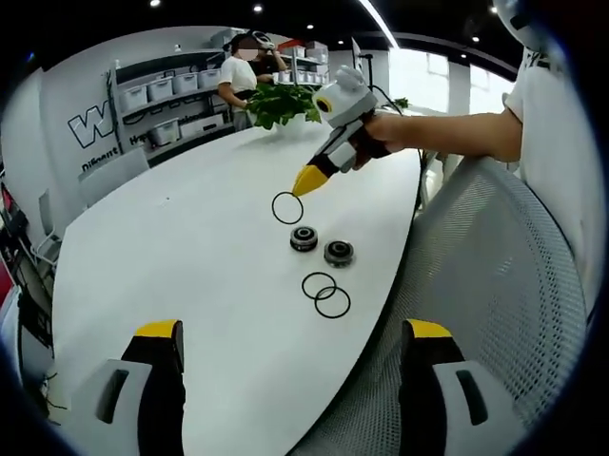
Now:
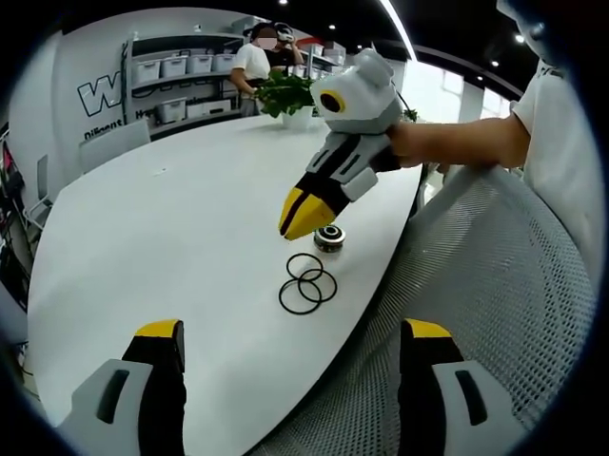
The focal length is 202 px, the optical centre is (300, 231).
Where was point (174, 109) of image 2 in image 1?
[168, 131]
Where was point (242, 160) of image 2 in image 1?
[243, 179]
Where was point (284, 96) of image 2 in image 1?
[274, 107]
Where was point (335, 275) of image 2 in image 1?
[348, 290]
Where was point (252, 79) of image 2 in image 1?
[240, 91]
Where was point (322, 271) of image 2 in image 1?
[335, 288]
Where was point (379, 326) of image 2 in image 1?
[392, 332]
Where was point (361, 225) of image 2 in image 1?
[367, 235]
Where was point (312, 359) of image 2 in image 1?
[334, 370]
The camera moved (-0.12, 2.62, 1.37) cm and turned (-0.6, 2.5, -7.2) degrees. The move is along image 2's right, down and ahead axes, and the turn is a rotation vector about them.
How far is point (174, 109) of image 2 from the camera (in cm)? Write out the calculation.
Same point in image 1: (168, 131)
Lens distortion: too large to triangulate
Depth by eye ≈ 164.6 cm
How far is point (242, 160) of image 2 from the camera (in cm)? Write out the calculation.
Same point in image 1: (243, 179)
Lens distortion: too large to triangulate
Depth by eye ≈ 51.2 cm
